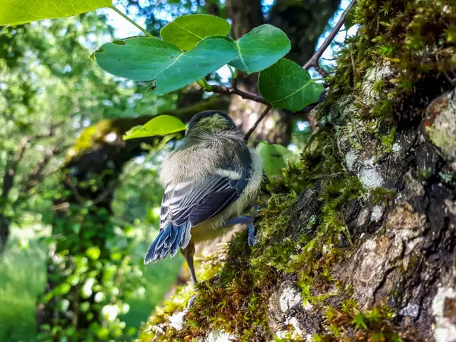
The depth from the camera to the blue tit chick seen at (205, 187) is 31 centimeters.
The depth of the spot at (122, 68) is 20 centimeters.
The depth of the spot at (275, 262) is 23 centimeters.
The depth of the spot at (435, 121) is 20 centimeters.
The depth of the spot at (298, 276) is 22 centimeters.
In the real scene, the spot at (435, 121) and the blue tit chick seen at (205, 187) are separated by 14 centimeters, point to point.
